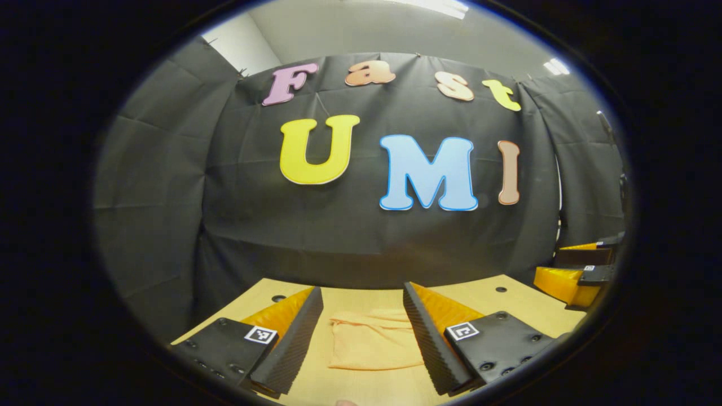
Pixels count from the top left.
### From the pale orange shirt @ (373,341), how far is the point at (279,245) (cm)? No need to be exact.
54 centimetres

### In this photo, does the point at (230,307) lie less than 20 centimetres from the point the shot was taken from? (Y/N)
N

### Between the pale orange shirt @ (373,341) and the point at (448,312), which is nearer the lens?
the point at (448,312)

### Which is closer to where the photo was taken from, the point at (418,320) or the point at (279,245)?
the point at (418,320)

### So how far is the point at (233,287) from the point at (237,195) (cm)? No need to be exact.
55 centimetres

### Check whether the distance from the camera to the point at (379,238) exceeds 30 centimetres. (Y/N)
Y

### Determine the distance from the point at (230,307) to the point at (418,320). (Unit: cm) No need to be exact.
64 centimetres

